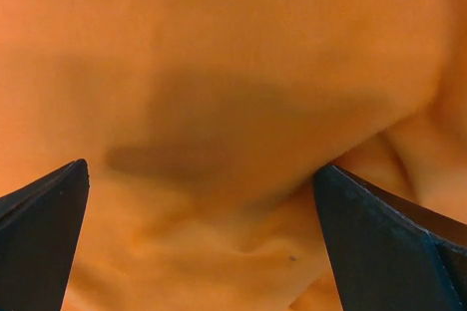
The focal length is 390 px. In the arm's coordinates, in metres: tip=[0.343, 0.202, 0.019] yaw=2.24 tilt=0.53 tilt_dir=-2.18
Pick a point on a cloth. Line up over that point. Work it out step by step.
Cloth: pixel (212, 38)
Going straight down, the gripper lands at: (202, 164)
Gap right in the picture: about 0.004 m
Gap up in the picture: about 0.049 m
Picture right, in the arm's axes = (cos(yaw), sin(yaw)) = (cos(2.24), sin(2.24)) = (-0.620, 0.784)
Picture up, in the arm's axes = (-sin(yaw), cos(yaw)) = (-0.784, -0.620)
Move = gap right * picture right + gap up * picture up = 0.004 * (-0.620, 0.784) + 0.049 * (-0.784, -0.620) = (-0.041, -0.027) m
Target = tip + move = (0.343, 0.202) + (-0.041, -0.027) = (0.302, 0.175) m
Distance to move = sqrt((-0.041)^2 + (-0.027)^2) = 0.049 m
Lined up before moving (within 0.02 m)? 0.049 >= 0.02, so no
